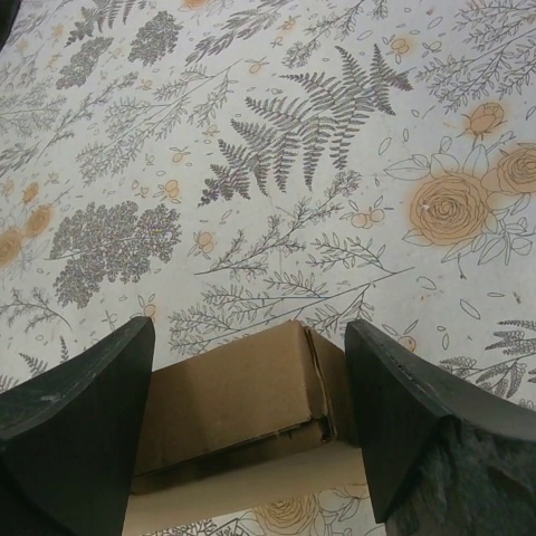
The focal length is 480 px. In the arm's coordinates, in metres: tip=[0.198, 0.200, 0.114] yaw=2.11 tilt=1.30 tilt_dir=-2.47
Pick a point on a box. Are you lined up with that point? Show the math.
Box: at (247, 432)
Going straight down, the gripper lands at: (352, 388)
Offset right in the picture ≈ 0.004 m
Offset up in the picture ≈ -0.029 m
Picture right, in the arm's axes = (cos(yaw), sin(yaw)) = (cos(2.11), sin(2.11)) = (-0.513, 0.858)
Picture up, in the arm's axes = (-sin(yaw), cos(yaw)) = (-0.858, -0.513)
Move = offset right × picture right + offset up × picture up = 0.004 × (-0.513, 0.858) + (-0.029) × (-0.858, -0.513) = (0.023, 0.018) m
Goal = tip + move = (0.198, 0.200) + (0.023, 0.018) = (0.221, 0.218) m
Length of the move = √(0.023² + 0.018²) = 0.029 m
Lined up (within 0.02 m)? 0.029 ≥ 0.02, so no
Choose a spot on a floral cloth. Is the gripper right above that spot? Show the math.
Floral cloth: at (223, 166)
Going straight down, the gripper lands at: (352, 388)
Offset right in the picture ≈ -0.080 m
Offset up in the picture ≈ 0.161 m
Picture right, in the arm's axes = (cos(yaw), sin(yaw)) = (cos(2.11), sin(2.11)) = (-0.513, 0.858)
Picture up, in the arm's axes = (-sin(yaw), cos(yaw)) = (-0.858, -0.513)
Move = offset right × picture right + offset up × picture up = -0.080 × (-0.513, 0.858) + 0.161 × (-0.858, -0.513) = (-0.097, -0.151) m
Goal = tip + move = (0.198, 0.200) + (-0.097, -0.151) = (0.101, 0.049) m
Length of the move = √((-0.097)² + (-0.151)²) = 0.179 m
Lined up (within 0.02 m)? 0.179 ≥ 0.02, so no
